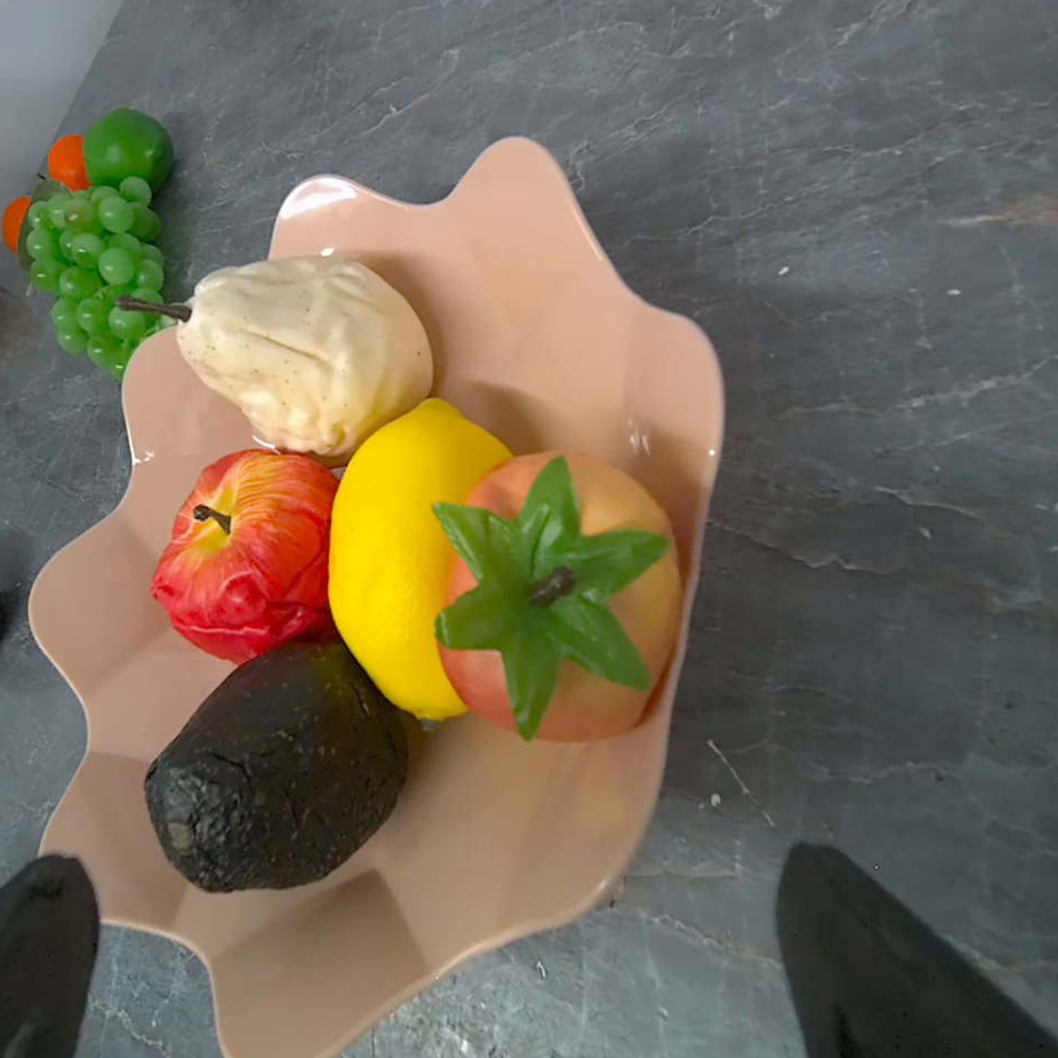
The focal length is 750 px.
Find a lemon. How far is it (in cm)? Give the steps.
Location: (430, 453)
Edge pixels: (383, 693), (436, 399)
Span in pixels = sqrt((436 - 383)^2 + (693 - 399)^2) = 299 px
Actual span: about 8.1 cm
Depth = focal length * actual span / span in pixels = 750 * 8.1 / 299 = 20.3 cm
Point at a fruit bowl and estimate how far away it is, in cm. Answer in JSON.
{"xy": [505, 842], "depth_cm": 18.6}
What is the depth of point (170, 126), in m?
0.53
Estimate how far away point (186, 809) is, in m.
0.17
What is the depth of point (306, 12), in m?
0.47
